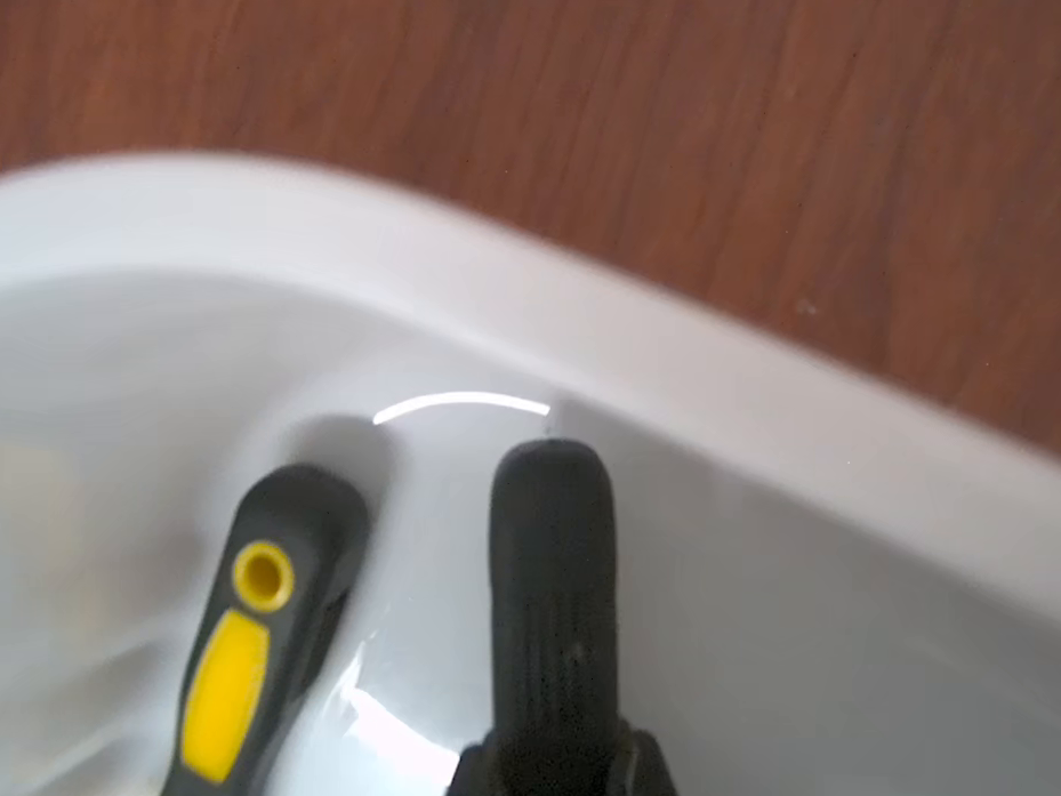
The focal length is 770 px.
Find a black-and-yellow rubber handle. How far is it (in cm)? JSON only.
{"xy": [295, 546], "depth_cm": 9.3}
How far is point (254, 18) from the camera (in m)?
0.104
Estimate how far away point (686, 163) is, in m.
0.096
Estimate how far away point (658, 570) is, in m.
0.100
